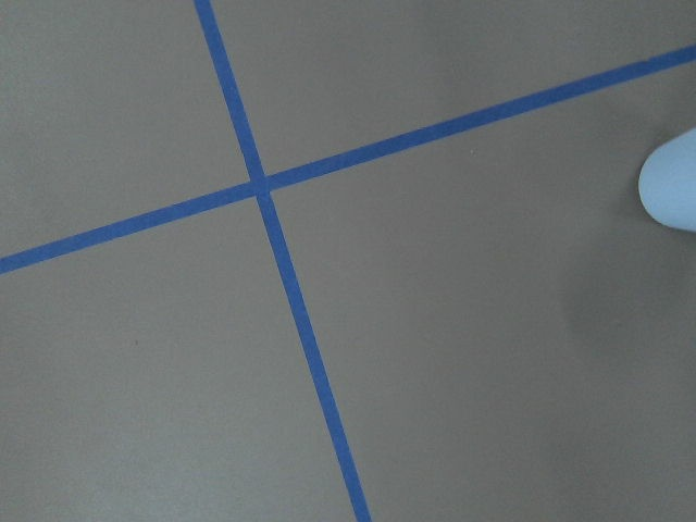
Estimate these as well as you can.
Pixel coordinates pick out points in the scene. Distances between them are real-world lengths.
dist point (x=262, y=182) to point (x=301, y=226)?
=> approx 3.9 cm
What distance separates point (x=465, y=176) from point (x=70, y=332)?
=> Somewhere around 28.5 cm.
Quick one: depth of point (x=262, y=182)?
=> Roughly 33.4 cm.
